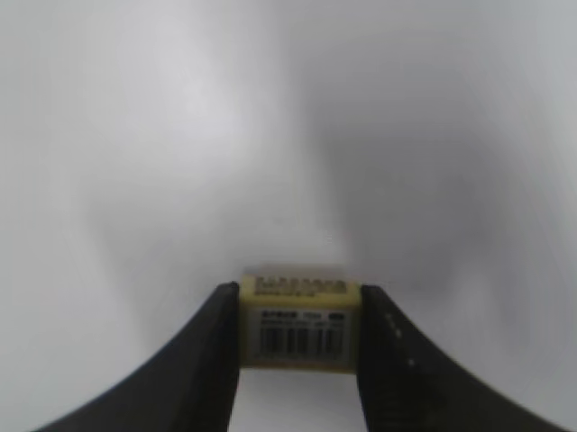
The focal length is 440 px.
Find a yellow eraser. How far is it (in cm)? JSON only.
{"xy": [300, 327], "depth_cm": 10.9}
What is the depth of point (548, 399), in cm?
14.9
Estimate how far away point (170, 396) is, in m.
0.070
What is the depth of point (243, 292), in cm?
11.1
